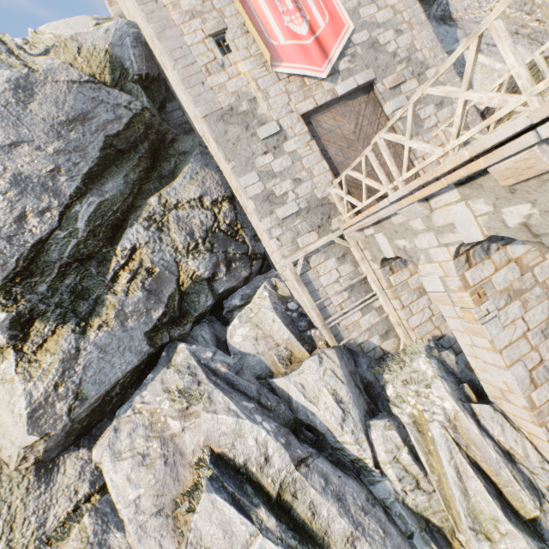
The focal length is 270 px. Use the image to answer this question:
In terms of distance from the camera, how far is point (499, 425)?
21.6ft

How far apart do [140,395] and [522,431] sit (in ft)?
32.7

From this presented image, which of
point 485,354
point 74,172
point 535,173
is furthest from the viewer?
point 74,172

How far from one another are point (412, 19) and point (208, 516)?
16329 millimetres

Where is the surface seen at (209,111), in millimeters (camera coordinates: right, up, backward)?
(-2098, 5293, -8891)

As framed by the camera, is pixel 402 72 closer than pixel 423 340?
No

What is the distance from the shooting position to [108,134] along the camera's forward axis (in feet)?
30.6

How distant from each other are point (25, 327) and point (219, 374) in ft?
17.6

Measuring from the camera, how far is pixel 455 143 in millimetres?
4086

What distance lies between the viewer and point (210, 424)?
279 inches

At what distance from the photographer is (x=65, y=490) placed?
7.59 meters

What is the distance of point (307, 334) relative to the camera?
935cm

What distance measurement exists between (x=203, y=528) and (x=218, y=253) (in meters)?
7.52

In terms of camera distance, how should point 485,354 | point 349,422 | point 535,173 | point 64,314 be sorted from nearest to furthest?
1. point 535,173
2. point 485,354
3. point 349,422
4. point 64,314

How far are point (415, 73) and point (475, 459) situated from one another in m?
12.1

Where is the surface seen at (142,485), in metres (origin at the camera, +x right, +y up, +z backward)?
(-3.30, -5.30, -6.88)

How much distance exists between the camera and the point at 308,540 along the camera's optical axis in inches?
237

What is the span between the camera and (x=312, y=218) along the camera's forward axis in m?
9.18

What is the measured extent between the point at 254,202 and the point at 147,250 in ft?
12.7

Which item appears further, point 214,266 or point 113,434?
point 214,266

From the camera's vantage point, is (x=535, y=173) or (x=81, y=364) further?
(x=81, y=364)

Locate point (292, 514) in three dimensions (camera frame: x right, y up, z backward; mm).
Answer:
(424, -5517, -6316)

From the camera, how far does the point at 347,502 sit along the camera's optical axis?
627cm
